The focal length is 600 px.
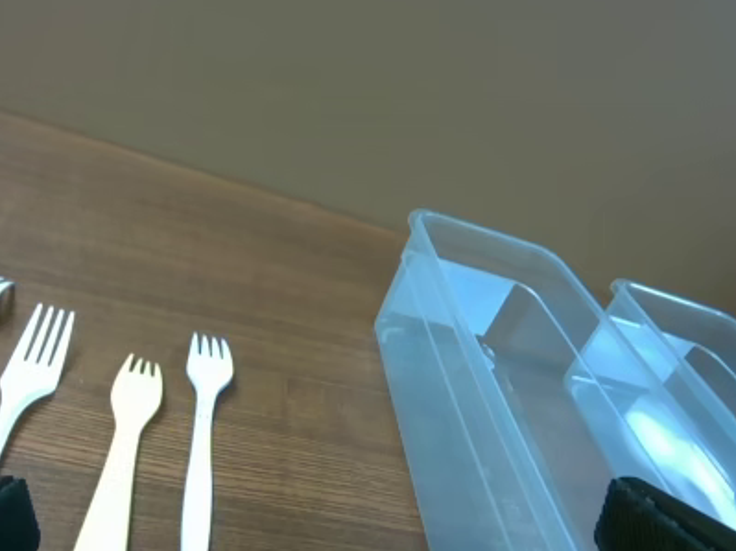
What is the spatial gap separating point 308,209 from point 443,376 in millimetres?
321

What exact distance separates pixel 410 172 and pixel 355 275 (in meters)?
0.155

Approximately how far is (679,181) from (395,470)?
506mm

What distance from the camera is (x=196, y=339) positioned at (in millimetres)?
370

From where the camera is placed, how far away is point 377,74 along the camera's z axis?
572 millimetres

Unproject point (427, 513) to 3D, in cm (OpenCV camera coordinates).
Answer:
(3.1, 12.9, 32.3)

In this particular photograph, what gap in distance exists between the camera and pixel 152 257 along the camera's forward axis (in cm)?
43.5

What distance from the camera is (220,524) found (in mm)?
273

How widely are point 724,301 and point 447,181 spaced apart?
1.337ft

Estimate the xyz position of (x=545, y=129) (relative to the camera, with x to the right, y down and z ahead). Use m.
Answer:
(0.177, -0.147, 0.624)

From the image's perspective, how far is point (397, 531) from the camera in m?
0.312

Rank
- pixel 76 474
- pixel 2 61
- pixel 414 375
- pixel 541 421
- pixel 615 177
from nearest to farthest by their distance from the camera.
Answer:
1. pixel 76 474
2. pixel 414 375
3. pixel 541 421
4. pixel 2 61
5. pixel 615 177

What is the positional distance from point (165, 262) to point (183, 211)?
9.0 centimetres

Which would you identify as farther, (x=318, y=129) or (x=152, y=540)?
(x=318, y=129)

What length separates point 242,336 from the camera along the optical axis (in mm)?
399

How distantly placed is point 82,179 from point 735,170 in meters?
0.664

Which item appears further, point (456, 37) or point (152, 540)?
point (456, 37)

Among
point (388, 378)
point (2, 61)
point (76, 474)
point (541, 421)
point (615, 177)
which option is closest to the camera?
point (76, 474)

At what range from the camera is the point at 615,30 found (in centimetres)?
58.0

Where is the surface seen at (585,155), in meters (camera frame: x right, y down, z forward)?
(0.225, -0.124, 0.646)

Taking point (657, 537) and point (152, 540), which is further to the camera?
point (152, 540)

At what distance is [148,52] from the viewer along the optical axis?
0.534 m

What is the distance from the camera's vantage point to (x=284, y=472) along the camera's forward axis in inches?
12.41
